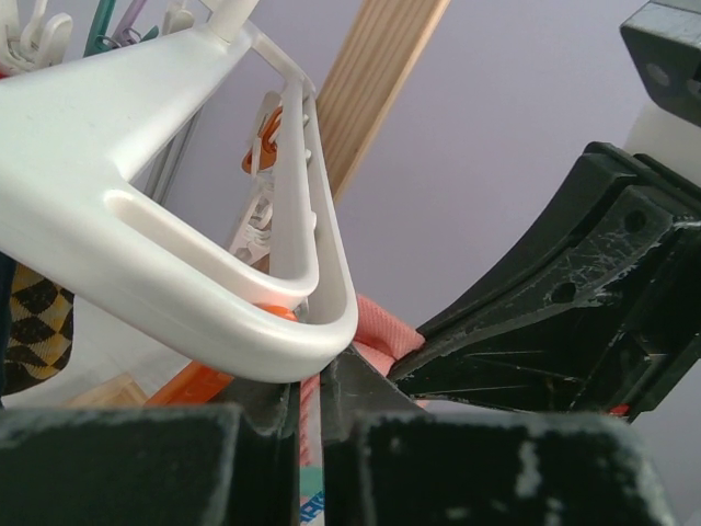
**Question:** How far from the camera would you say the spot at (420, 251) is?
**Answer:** About 72.6 centimeters

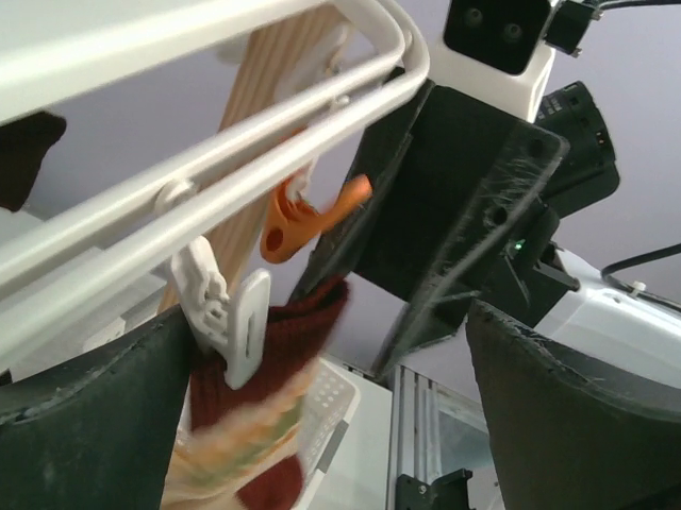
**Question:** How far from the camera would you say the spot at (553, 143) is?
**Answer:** About 18.4 centimeters

